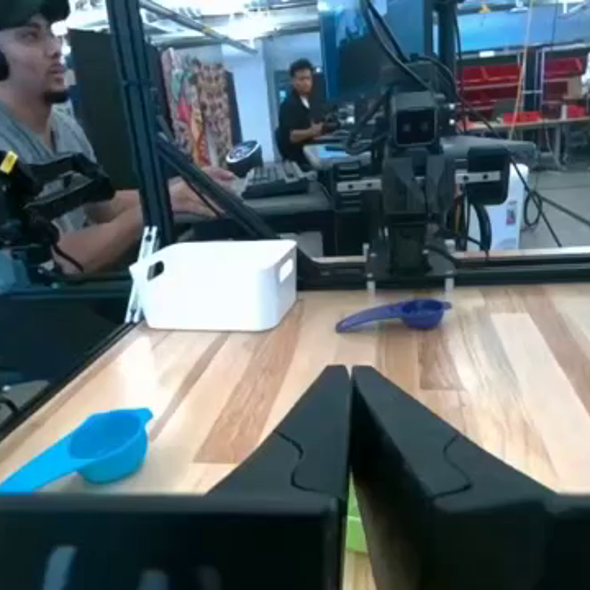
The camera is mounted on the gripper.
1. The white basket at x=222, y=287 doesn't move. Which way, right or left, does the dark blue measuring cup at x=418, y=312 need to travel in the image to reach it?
left
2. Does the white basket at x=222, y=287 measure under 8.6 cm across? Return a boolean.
false
